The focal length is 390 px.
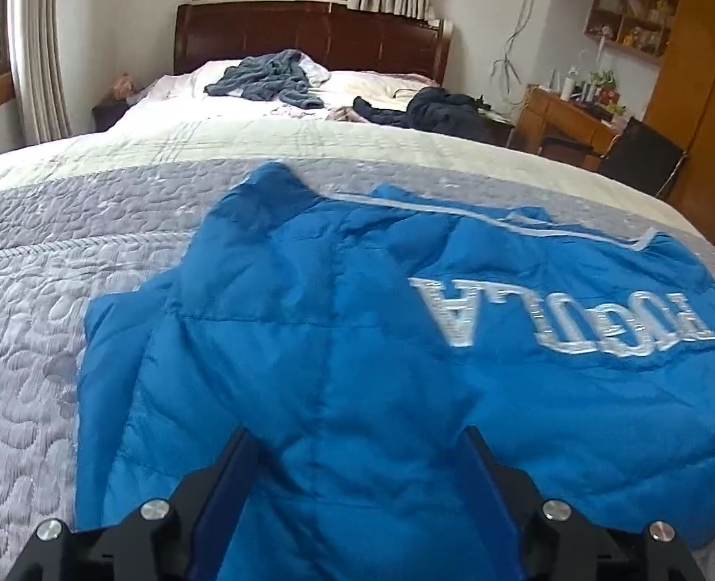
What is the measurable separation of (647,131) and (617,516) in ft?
6.82

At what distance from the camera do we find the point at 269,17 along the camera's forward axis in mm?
1965

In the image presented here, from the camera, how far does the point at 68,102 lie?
1.48 metres

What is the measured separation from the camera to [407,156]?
0.46 m

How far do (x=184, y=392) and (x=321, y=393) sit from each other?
0.160ft

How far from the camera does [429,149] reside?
0.50 metres

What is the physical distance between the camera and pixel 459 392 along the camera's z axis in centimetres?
13.5

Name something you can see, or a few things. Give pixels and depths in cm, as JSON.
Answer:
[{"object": "wooden headboard", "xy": [310, 35], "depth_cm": 208.1}, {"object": "blue quilted jacket", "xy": [354, 337], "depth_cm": 14.4}, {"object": "black chair", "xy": [641, 158], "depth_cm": 144.5}, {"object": "desk", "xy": [569, 117], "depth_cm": 205.4}]

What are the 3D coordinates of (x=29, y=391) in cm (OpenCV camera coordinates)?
(-18.7, 4.9, 15.7)

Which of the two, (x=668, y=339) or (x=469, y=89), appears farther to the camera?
(x=469, y=89)

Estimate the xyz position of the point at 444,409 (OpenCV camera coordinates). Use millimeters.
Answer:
(30, 41, 127)

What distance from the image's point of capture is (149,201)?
12.23 inches

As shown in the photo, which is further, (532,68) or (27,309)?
(532,68)

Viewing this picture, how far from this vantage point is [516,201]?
0.41 m

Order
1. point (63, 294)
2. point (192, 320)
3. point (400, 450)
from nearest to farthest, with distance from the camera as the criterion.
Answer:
point (400, 450)
point (192, 320)
point (63, 294)

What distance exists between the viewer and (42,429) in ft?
0.47

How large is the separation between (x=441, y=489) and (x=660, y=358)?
0.503 feet

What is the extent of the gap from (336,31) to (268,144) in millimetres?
2234
